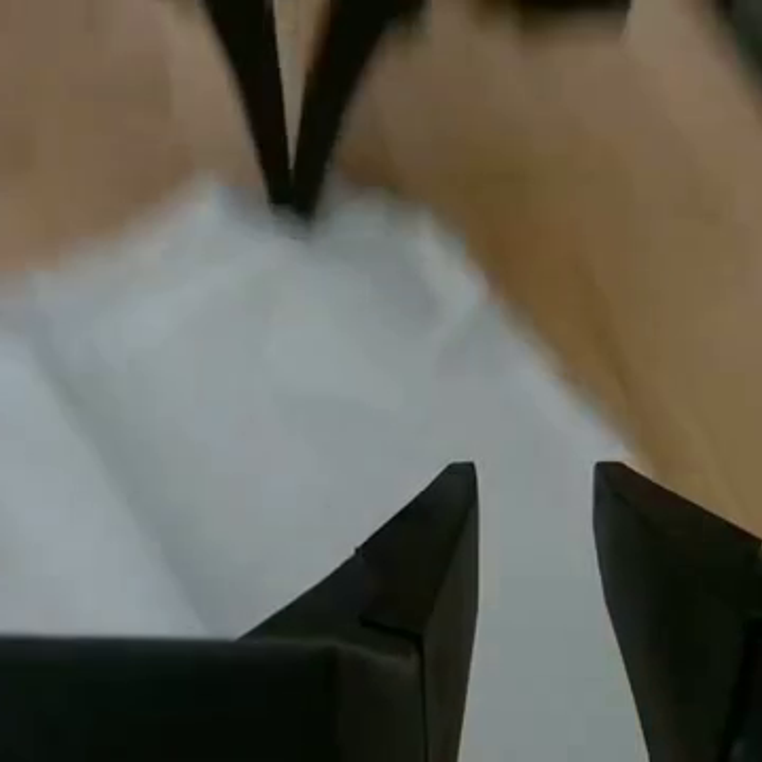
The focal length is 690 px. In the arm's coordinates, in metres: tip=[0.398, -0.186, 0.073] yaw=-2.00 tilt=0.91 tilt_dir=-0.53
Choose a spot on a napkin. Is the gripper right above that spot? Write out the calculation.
Napkin: at (170, 403)
Where the gripper would land: (475, 624)
Gap right in the picture ≈ -0.087 m
Gap up in the picture ≈ 0.059 m
Picture right, in the arm's axes = (cos(yaw), sin(yaw)) = (cos(-2.00), sin(-2.00)) = (-0.416, -0.909)
Picture up, in the arm's axes = (-sin(yaw), cos(yaw)) = (0.909, -0.416)
Move = gap right × picture right + gap up × picture up = -0.087 × (-0.416, -0.909) + 0.059 × (0.909, -0.416) = (0.090, 0.055) m
Goal = tip + move = (0.398, -0.186) + (0.090, 0.055) = (0.488, -0.131) m
Length of the move = √(0.090² + 0.055²) = 0.105 m
Lined up (within 0.02 m)? 0.105 ≥ 0.02, so no
